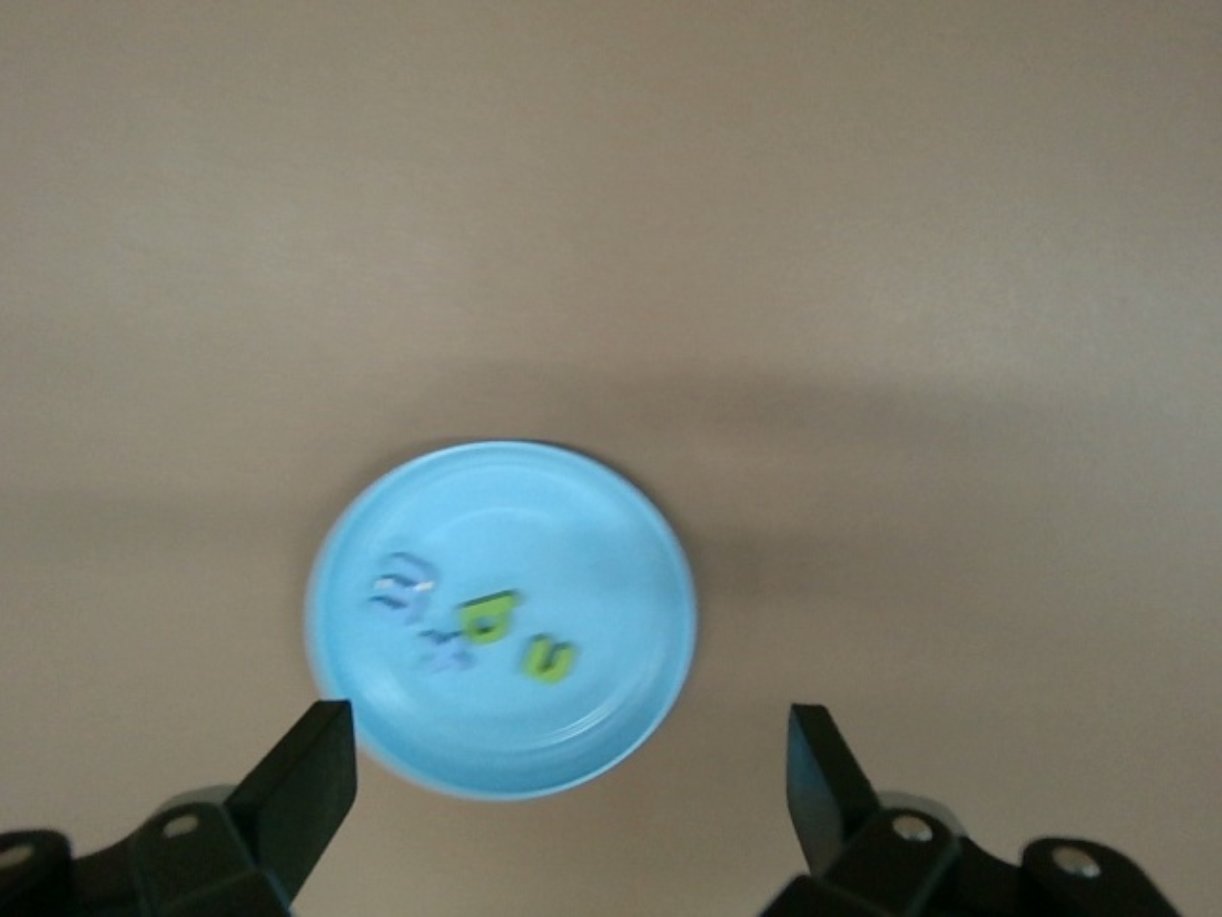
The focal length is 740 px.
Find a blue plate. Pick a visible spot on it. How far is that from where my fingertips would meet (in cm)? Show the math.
Where the fingertips would meet: pixel (570, 746), depth ≈ 16.4 cm
Blue plate: pixel (503, 610), depth ≈ 39.9 cm
Ahead = object depth − fingertip depth = 39.9 − 16.4 = 23.5 cm
Right of the fingertips ≈ -5.1 cm
Down from the fingertips ≈ 1.5 cm
Distance = √(ahead² + right² + down²) = √(23.5² + (-5.1)² + 1.5²) = 24.1 cm
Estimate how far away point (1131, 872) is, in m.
0.095
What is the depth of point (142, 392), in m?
0.378
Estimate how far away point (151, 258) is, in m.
0.366
